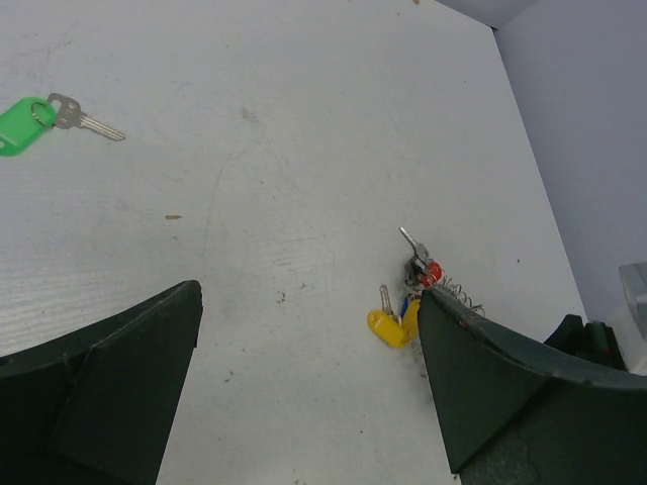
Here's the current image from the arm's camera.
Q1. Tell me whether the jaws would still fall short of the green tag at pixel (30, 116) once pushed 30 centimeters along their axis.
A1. No

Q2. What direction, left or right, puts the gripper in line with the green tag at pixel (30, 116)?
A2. To line up with the green tag at pixel (30, 116), the gripper must shift left.

